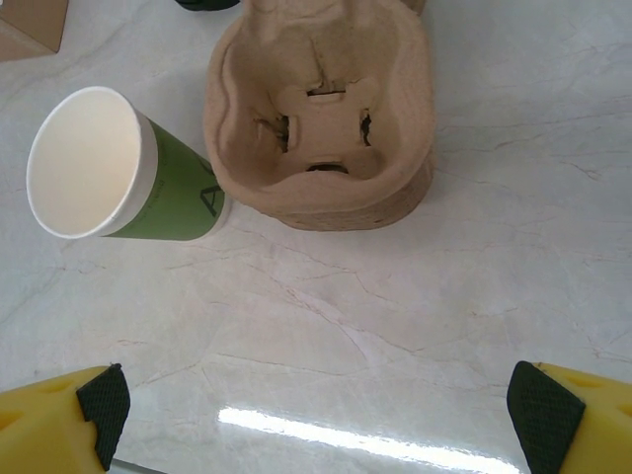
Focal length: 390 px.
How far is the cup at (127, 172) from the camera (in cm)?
21.8
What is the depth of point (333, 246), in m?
0.271
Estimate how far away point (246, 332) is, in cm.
28.6
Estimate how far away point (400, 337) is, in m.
0.247
